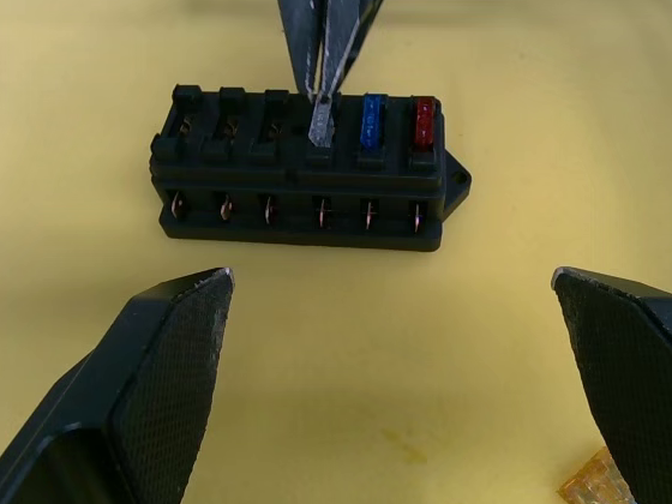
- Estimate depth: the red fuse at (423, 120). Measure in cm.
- Roughly 14.0 cm.
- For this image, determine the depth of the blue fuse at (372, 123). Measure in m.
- Roughly 0.141 m.
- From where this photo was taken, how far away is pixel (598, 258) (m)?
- 0.146 m from the camera.
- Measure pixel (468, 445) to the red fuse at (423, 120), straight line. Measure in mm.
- It's about 92 mm.
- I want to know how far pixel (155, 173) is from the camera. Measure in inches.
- The depth is 5.7 in.
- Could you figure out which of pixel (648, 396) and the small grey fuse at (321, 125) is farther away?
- The small grey fuse at (321, 125) is further.
